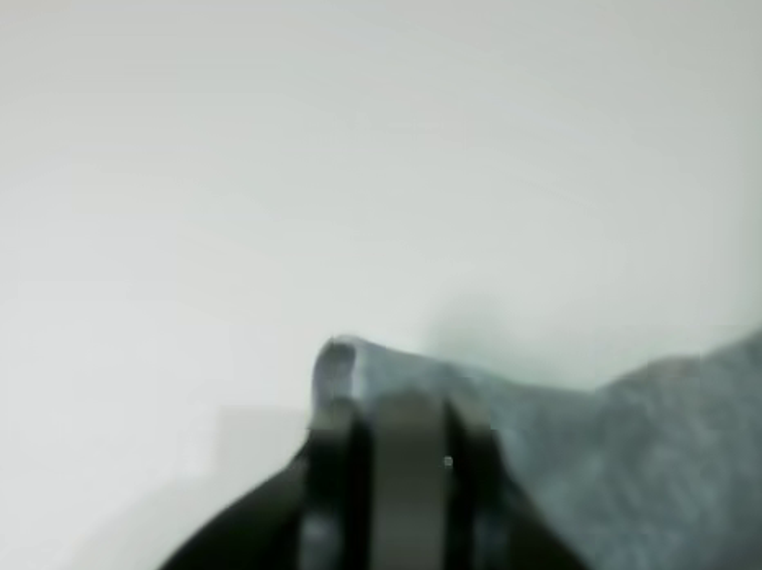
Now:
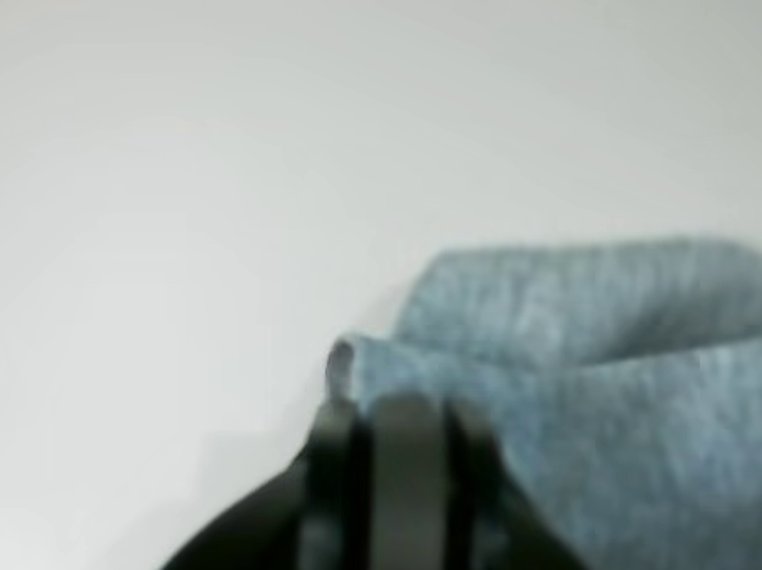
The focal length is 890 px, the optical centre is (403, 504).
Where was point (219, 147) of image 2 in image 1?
[46, 512]
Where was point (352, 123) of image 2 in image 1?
[205, 486]
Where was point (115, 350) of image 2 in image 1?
out of view
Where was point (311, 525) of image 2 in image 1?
on the gripper
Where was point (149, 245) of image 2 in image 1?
out of view
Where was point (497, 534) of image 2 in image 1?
on the gripper
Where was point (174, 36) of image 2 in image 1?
out of view
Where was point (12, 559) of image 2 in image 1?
out of view
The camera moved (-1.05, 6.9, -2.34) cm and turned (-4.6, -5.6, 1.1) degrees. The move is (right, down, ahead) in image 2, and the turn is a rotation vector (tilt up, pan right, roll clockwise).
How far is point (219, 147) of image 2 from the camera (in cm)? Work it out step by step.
In image 1: (46, 512)
Lens distortion: small
Without the rotation = (46, 512) rotated by (4.6, 5.6, -1.1) degrees = (142, 447)
Parallax in y = 447 - 147 = 300 px
Pixels from centre = 447 - 504 = -57 px
Depth = (focal length * move down - pixels from centre * move ahead) / parallax = (890 * 6.9 - (-57) * (-2.34)) / 300 = (6141 - 133.38) / 300 = 6007.62 / 300 = 20.0 cm
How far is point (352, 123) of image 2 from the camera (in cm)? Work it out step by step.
In image 1: (205, 486)
Lens distortion: small
Without the rotation = (205, 486) rotated by (4.6, 5.6, -1.1) degrees = (293, 418)
Parallax in y = 418 - 123 = 295 px
Pixels from centre = 418 - 504 = -86 px
Depth = (focal length * move down - pixels from centre * move ahead) / parallax = (890 * 6.9 - (-86) * (-2.34)) / 295 = (6141 - 201.24) / 295 = 5939.76 / 295 = 20.1 cm
